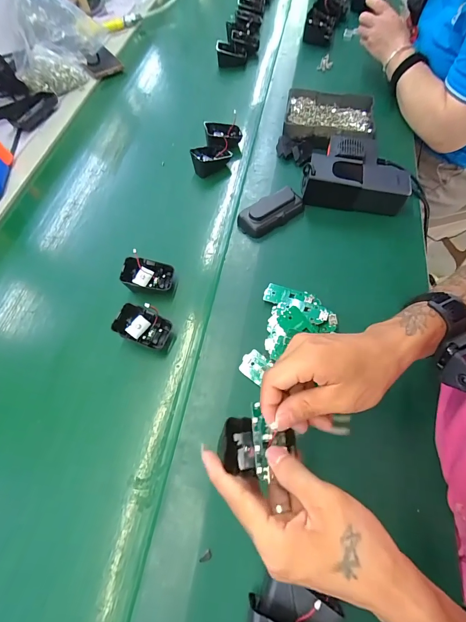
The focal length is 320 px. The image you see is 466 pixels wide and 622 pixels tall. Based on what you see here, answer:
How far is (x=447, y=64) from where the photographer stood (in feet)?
1.85

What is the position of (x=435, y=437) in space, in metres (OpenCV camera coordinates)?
(0.224, 0.138, 0.359)

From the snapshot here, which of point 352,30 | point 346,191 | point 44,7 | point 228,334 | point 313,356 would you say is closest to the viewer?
point 313,356

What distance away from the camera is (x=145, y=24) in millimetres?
853

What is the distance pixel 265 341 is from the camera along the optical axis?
0.41 m

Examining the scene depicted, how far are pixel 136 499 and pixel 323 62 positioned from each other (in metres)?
0.90

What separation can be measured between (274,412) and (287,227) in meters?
0.32

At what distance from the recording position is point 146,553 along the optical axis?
13.40 inches

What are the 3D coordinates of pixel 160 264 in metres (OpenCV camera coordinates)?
(-0.103, -0.068, 0.463)

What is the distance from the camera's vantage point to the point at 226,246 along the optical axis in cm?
49.4

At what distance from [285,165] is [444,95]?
1.033ft

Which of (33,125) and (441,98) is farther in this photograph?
(33,125)

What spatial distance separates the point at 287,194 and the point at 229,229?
106 millimetres

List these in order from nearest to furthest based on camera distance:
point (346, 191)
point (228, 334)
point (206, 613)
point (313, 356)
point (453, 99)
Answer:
point (313, 356) → point (206, 613) → point (228, 334) → point (346, 191) → point (453, 99)

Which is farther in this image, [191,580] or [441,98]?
[441,98]

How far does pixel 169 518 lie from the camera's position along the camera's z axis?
0.35m

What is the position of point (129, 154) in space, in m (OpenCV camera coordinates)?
(-0.194, -0.297, 0.594)

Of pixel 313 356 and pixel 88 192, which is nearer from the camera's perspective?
pixel 313 356

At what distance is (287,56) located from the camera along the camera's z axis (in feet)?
2.45

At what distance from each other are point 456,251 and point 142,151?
3.727 ft

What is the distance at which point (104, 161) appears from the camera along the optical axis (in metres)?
0.61

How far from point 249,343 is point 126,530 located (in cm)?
23.7

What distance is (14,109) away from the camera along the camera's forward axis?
74.2cm
